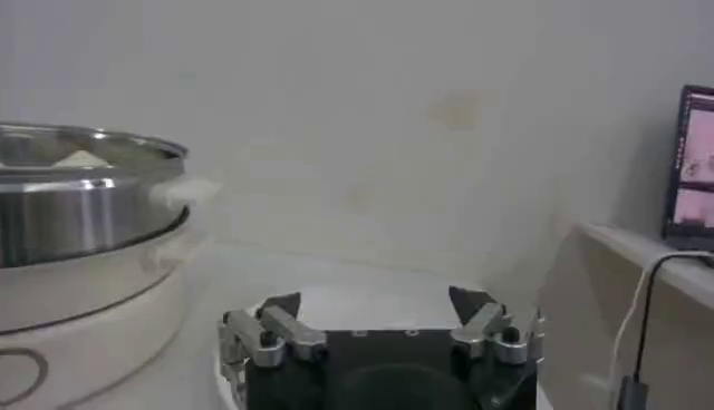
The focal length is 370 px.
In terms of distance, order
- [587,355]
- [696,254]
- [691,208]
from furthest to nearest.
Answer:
[587,355] > [691,208] > [696,254]

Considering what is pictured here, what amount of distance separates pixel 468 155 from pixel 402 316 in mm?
317

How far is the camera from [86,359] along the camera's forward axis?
0.319m

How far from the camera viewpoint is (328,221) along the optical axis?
71.3cm

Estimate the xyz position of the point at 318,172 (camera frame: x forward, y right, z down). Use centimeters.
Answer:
(69.2, -7.8, -7.2)

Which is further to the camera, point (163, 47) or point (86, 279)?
point (163, 47)

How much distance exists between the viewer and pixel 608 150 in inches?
25.36

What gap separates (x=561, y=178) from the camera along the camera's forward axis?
66.2 cm

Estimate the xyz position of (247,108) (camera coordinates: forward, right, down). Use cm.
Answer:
(67.2, -20.8, -18.8)

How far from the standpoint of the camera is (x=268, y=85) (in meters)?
0.658

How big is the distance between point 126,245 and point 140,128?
46.8 cm

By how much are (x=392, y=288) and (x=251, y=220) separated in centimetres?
30.7

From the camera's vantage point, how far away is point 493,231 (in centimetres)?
69.6

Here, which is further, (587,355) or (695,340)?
(587,355)

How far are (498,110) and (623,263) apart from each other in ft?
1.211

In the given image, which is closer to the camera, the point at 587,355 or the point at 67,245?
the point at 67,245

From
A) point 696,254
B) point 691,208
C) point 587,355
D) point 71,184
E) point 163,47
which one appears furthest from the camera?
point 587,355

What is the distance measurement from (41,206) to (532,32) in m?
0.693

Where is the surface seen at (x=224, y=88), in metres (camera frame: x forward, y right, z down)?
(0.665, -0.247, -0.224)

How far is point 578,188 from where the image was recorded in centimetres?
66.4

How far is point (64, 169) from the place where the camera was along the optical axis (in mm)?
272

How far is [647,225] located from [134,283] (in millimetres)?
819

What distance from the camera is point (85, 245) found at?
0.292m
